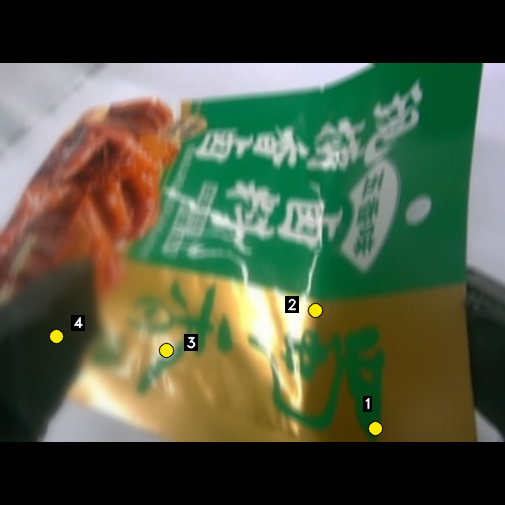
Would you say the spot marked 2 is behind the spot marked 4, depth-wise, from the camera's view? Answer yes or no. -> Yes.
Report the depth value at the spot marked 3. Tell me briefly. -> Looks like 12.6 cm.
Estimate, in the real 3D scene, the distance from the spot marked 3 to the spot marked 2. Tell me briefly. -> Close to 5.6 cm.
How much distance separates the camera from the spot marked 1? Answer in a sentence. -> It's roughly 10.0 cm from the lens.
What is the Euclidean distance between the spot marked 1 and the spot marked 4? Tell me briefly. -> Looks like 8.8 cm.
